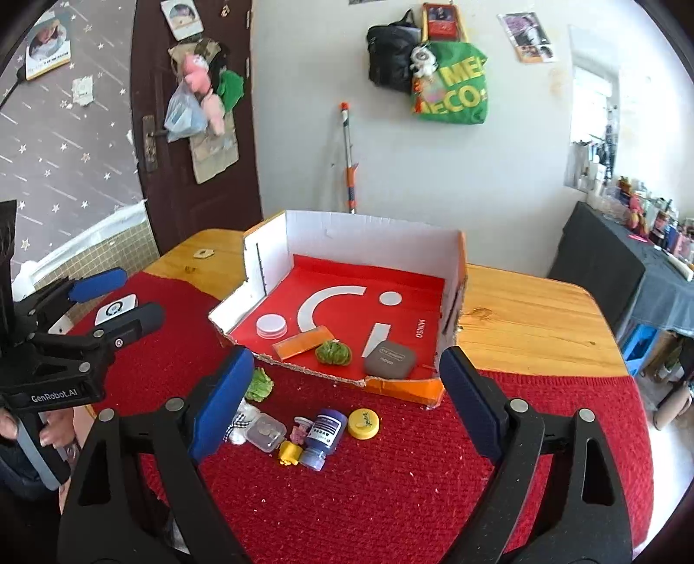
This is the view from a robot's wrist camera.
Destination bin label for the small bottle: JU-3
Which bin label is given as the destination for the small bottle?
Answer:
The small bottle should go to the bin labelled JU-3.
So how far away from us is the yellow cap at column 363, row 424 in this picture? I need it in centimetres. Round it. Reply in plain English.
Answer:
In camera coordinates, the yellow cap at column 363, row 424 has a depth of 22 cm.
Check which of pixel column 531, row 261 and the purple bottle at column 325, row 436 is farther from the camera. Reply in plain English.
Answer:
Of pixel column 531, row 261 and the purple bottle at column 325, row 436, the one farther from the camera is pixel column 531, row 261.
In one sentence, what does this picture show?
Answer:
Black gripper arms with blue pads reach toward a wooden table with a red cloth, where an open cardboard box and several small objects sit in a cluttered room.
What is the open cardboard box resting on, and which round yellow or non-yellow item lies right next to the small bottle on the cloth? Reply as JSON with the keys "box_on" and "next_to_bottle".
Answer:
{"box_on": "table", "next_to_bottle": "round yellow lid-like object"}
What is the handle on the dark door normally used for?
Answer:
It is used to open and close the door.
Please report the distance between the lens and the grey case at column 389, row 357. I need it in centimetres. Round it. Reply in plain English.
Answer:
The distance between the camera and the grey case at column 389, row 357 comes out to 27 cm.
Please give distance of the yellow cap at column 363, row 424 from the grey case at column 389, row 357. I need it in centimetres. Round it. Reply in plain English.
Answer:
Measured point to point, the yellow cap at column 363, row 424 and the grey case at column 389, row 357 are 8 cm apart.
